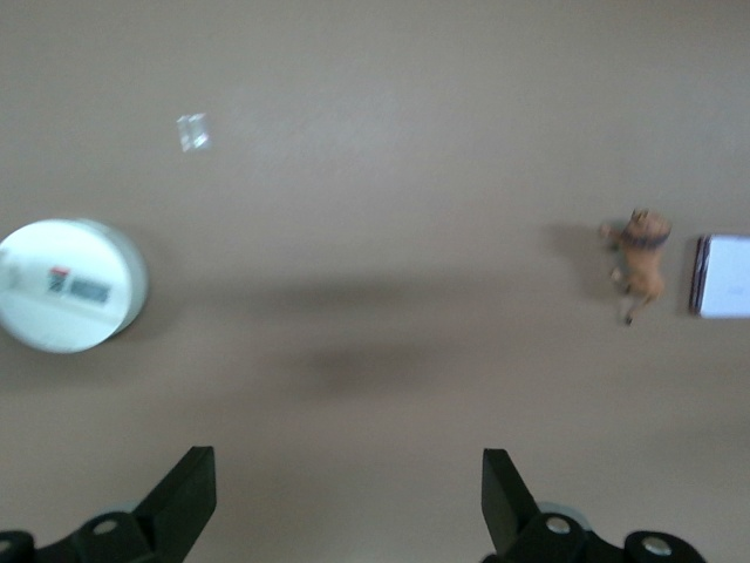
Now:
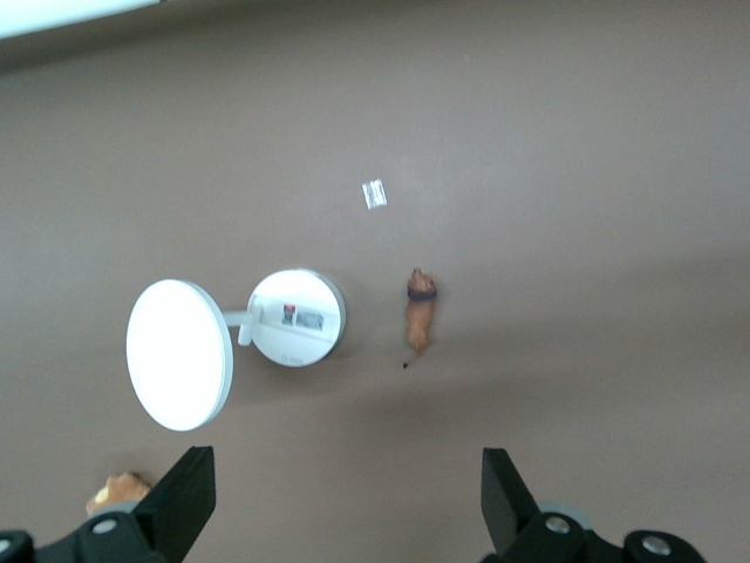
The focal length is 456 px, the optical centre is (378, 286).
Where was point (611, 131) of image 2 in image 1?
[495, 101]
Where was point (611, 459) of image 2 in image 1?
[449, 472]
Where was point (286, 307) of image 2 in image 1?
[54, 271]
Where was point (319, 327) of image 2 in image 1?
[103, 301]
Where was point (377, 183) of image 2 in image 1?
[199, 119]
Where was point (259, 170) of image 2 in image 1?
[24, 69]
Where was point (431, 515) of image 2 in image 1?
[242, 530]
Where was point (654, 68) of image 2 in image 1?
[552, 32]
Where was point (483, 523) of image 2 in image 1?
[302, 539]
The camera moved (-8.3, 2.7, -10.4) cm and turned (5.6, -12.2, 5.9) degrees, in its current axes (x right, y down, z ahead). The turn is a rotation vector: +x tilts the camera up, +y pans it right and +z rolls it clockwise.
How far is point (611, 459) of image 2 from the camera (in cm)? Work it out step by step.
Same point in image 1: (449, 472)
Lens distortion: small
Without the rotation = (449, 472) rotated by (-5.6, 12.2, -5.9) degrees = (584, 526)
Shift in y = 526 - 459 = 67 px
Pixels from centre = 526 - 286 = 240 px
Depth = (focal length · move down - pixels from centre · move ahead) / shift = (456 · 2.7 - 240 · (-10.4)) / 67 = (1231.2 - (-2496)) / 67 = 3727.2 / 67 = 55.6 cm
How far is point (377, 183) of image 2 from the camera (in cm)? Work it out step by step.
Same point in image 1: (199, 119)
Lens distortion: small
Without the rotation = (199, 119) rotated by (-5.6, 12.2, -5.9) degrees = (295, 189)
Shift in x = 295 - 377 = -82 px
Pixels from centre = 295 - 378 = -83 px
Depth = (focal length · move right - pixels from centre · move ahead) / shift = (456 · (-8.3) - (-83) · (-10.4)) / (-82) = (-3784.8 - 863.2) / (-82) = -4648 / (-82) = 56.7 cm
